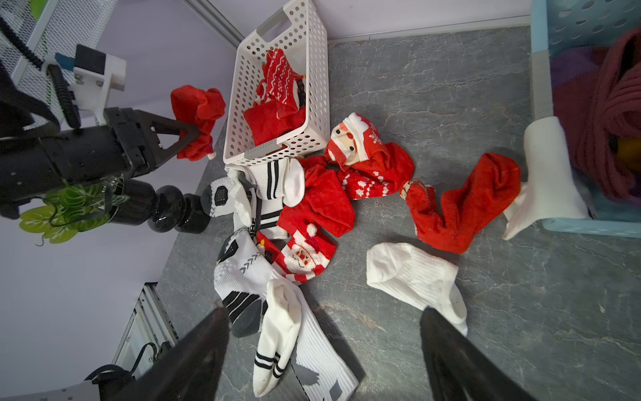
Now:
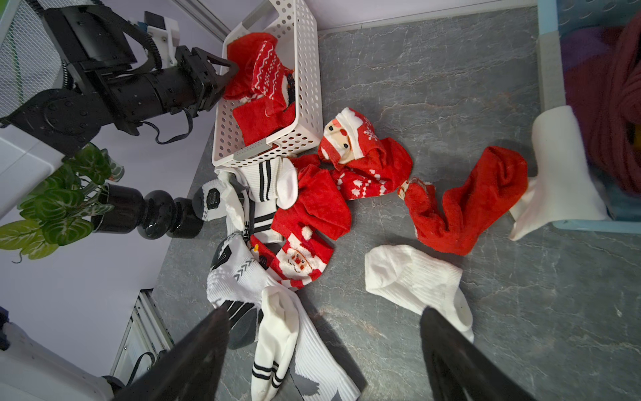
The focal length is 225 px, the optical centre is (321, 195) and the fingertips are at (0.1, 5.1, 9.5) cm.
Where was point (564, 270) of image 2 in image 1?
[553, 269]
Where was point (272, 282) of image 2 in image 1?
[277, 275]
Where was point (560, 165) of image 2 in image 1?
[546, 170]
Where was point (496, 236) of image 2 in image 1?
[491, 236]
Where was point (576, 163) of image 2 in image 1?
[561, 168]
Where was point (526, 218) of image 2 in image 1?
[517, 218]
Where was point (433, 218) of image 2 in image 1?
[431, 216]
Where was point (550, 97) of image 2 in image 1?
[540, 108]
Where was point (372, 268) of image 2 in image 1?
[374, 264]
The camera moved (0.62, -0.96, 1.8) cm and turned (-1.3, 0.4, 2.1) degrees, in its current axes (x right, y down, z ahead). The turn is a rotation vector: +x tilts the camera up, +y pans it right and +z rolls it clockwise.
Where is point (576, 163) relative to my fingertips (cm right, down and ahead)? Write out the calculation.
In image 1: (561, 168)
Lens distortion: small
Without the rotation = (561, 168) rotated by (1.3, -0.4, -2.1) degrees = (557, 154)
Parallax in x = 557 − 576 = -19 px
Pixels from centre = 557 − 321 = 236 px
Depth = (focal length × move right − pixels from centre × move ahead) ÷ parallax = (225 × 0.62 − 236 × 1.8) ÷ (-19) = (139.5 − 424.8) ÷ (-19) = -285.3 ÷ (-19) = 15.0 cm
Right of the camera ≈ 17.1 cm
Down from the camera ≈ -2.0 cm
Offset = (right, down, depth) − fingertips = (17.1, -2.0, 15.0) − (0.1, 5.1, 9.5) = (17.0, -7.1, 5.5) cm
If I closed now, would that point be between the fingertips? no
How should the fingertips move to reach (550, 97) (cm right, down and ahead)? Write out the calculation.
In image 1: (540, 108)
Lens distortion: small
Without the rotation = (540, 108) rotated by (1.3, -0.4, -2.1) degrees = (536, 95)
Parallax in x = 536 − 550 = -14 px
Pixels from centre = 536 − 321 = 215 px
Depth = (focal length × move right − pixels from centre × move ahead) ÷ parallax = (225 × 0.62 − 215 × 1.8) ÷ (-14) = (139.5 − 387) ÷ (-14) = -247.5 ÷ (-14) = 17.7 cm
Right of the camera ≈ 18.1 cm
Down from the camera ≈ -7.2 cm
Offset = (right, down, depth) − fingertips = (18.1, -7.2, 17.7) − (0.1, 5.1, 9.5) = (18.0, -12.3, 8.2) cm
If I closed now, would that point be between the fingertips? no
